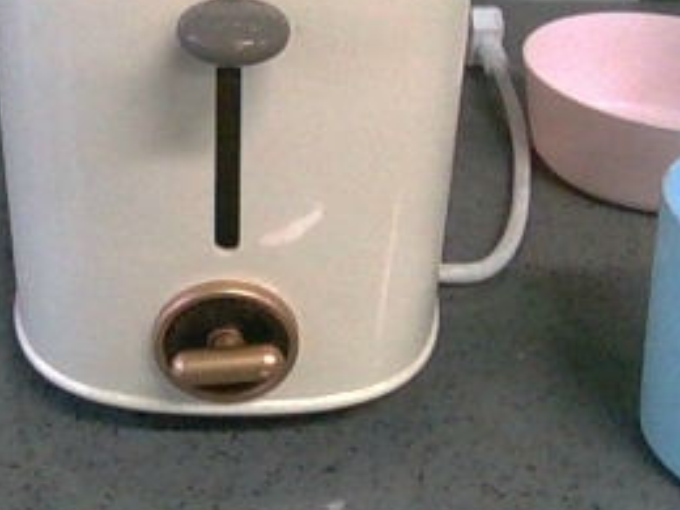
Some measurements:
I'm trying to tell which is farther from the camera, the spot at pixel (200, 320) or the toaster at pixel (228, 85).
the spot at pixel (200, 320)
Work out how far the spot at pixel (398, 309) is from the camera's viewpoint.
29.2 cm
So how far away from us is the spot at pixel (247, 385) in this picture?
27.9 cm
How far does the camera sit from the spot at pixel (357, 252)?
27.3 cm
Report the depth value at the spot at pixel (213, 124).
24.2 cm
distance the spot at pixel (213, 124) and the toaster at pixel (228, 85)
1.4 cm
